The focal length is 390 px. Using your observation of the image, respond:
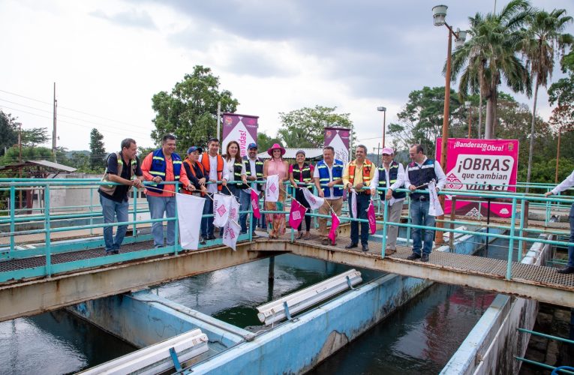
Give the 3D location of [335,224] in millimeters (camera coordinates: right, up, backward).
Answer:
(878, -669, -6961)

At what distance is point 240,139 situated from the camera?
12.2 metres

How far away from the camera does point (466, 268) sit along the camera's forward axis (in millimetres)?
5809

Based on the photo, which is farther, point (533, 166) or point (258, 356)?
point (533, 166)

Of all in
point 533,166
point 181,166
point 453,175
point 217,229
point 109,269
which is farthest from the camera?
point 533,166

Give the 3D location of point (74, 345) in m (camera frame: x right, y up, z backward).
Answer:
(-3.43, -2.55, -6.24)

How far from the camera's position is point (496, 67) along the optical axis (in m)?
24.0

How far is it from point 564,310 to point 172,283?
10124 millimetres

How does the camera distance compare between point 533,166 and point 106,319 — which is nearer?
point 106,319

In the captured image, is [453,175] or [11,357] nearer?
[11,357]

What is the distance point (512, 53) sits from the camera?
960 inches

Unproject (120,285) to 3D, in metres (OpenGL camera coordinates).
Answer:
(-2.27, -1.33, -5.26)

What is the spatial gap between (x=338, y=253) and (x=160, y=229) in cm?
307

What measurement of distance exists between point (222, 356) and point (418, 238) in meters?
3.67

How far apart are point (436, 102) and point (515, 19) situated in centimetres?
2729

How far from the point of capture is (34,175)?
18.5m

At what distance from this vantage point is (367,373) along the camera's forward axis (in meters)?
5.78

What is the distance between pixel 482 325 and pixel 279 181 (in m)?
3.98

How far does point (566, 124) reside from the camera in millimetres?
35062

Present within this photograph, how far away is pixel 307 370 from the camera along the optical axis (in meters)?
5.48

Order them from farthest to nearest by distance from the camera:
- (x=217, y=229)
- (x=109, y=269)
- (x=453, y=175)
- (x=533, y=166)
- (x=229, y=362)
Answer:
(x=533, y=166) → (x=453, y=175) → (x=217, y=229) → (x=109, y=269) → (x=229, y=362)

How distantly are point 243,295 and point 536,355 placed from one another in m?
6.13

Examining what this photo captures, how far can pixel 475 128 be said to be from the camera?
46406mm
